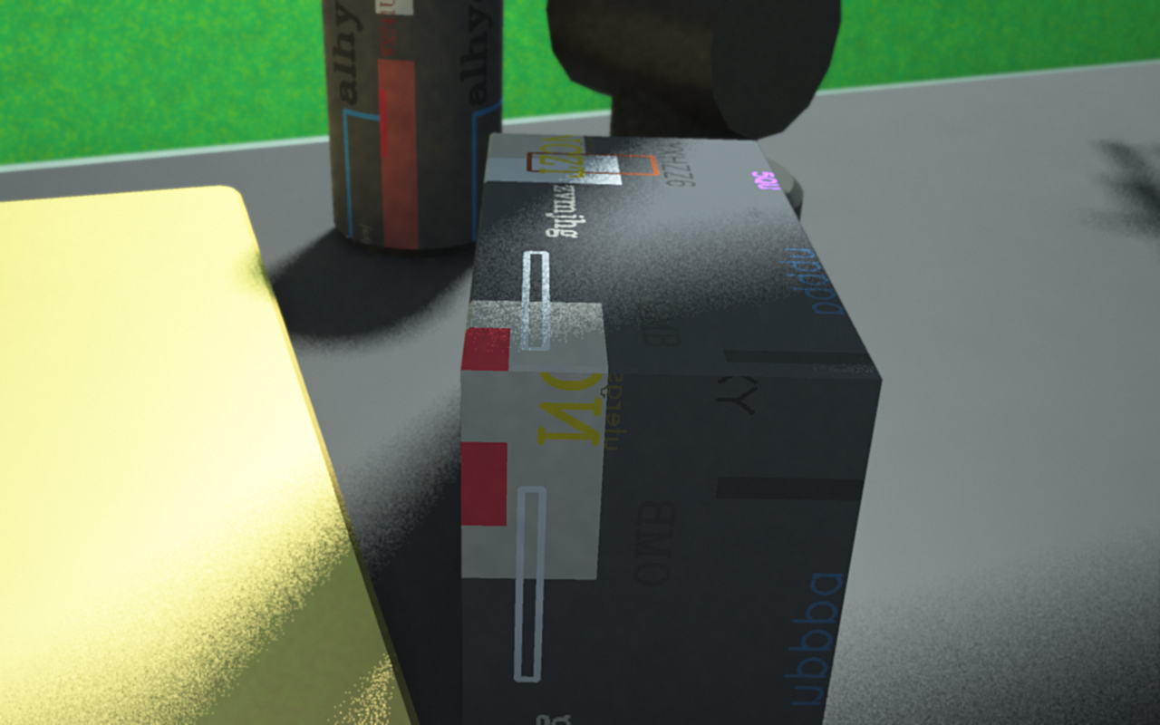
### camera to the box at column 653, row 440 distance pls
Roughly 8.2in from the viewpoint.

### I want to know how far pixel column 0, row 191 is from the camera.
The camera is 19.6in from pixel column 0, row 191.

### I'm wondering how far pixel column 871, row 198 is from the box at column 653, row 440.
Around 14.0in, point to point.

